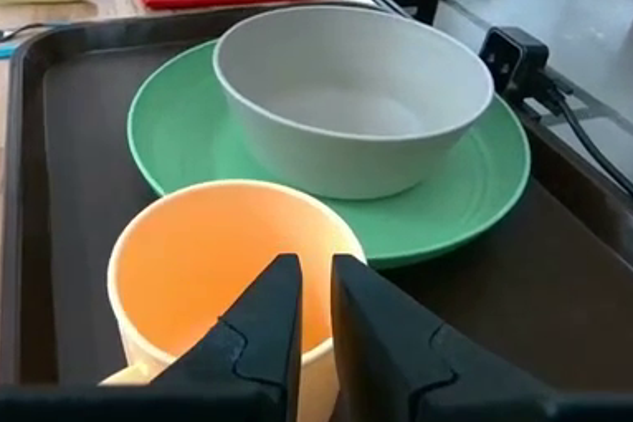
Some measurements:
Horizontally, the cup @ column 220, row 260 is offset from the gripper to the left.
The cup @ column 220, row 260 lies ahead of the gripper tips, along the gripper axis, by 0.10m.
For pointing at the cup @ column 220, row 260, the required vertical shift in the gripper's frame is down.
